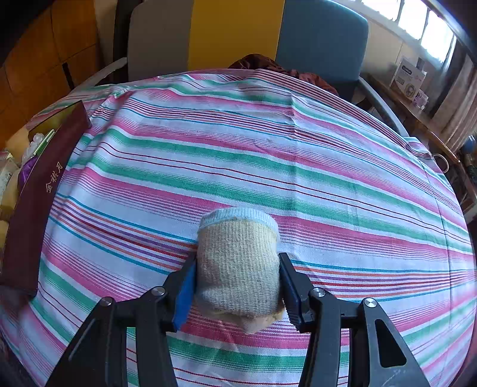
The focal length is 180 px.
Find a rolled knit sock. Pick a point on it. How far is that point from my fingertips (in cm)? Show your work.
Where the fingertips would meet: at (239, 258), depth: about 12.9 cm
Rolled knit sock: at (238, 268), depth: about 9.7 cm
Ahead = object depth - fingertip depth = 9.7 - 12.9 = -3.2 cm
Right of the fingertips: about -0.1 cm
Down from the fingertips: about -0.4 cm
Distance = sqrt(ahead^2 + right^2 + down^2) = sqrt((-3.2)^2 + (-0.1)^2 + (-0.4)^2) = 3.2 cm
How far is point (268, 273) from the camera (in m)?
0.097
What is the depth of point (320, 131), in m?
0.228
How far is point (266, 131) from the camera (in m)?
0.216
